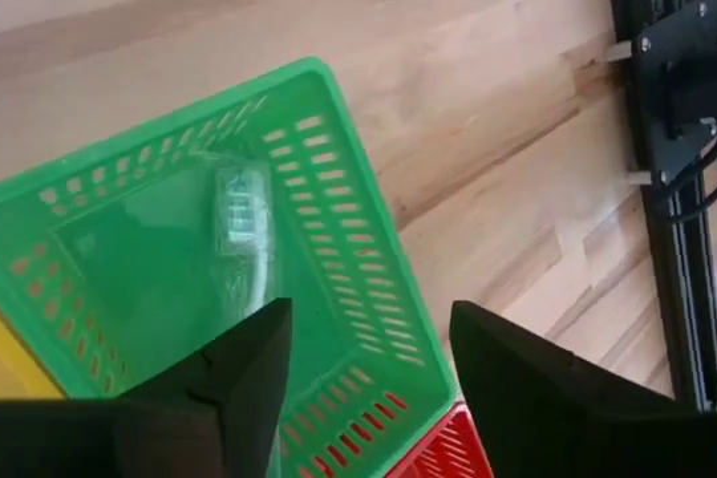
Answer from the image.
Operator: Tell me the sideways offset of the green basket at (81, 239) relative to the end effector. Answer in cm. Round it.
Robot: 10cm to the left
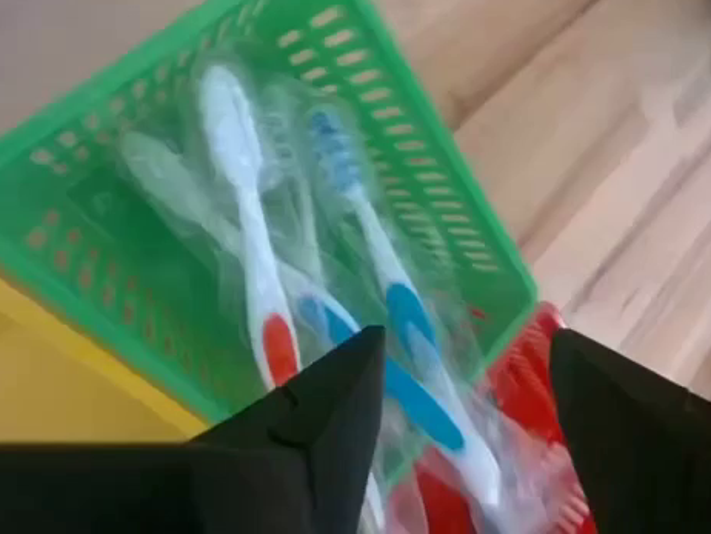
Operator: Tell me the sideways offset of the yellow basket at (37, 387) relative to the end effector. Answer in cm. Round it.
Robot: 14cm to the left
